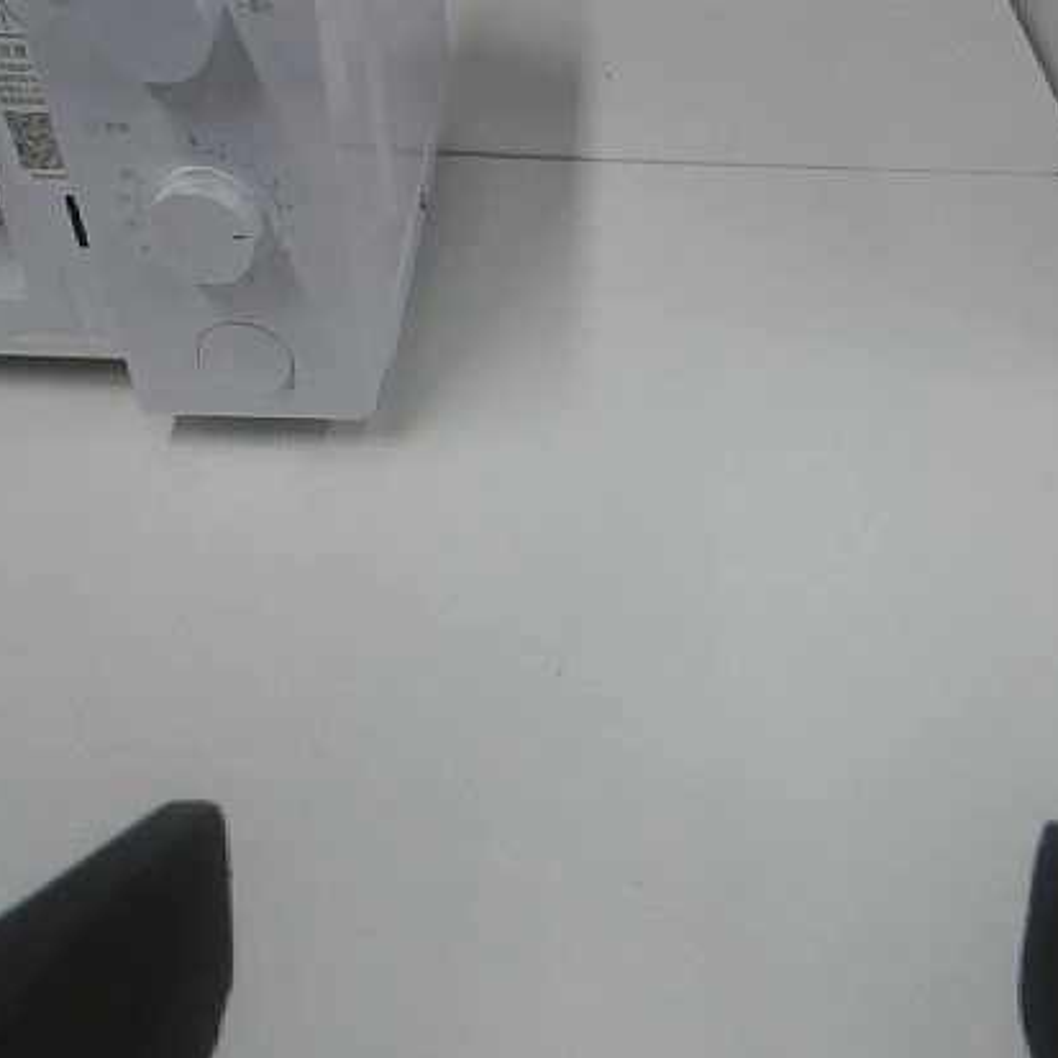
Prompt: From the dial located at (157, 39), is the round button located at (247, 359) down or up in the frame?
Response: Down

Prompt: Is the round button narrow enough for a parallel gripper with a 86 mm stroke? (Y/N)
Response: Y

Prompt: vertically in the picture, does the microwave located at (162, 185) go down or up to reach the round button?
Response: Down

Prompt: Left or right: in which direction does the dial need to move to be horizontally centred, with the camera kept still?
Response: Right

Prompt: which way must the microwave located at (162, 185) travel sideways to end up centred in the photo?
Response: Right

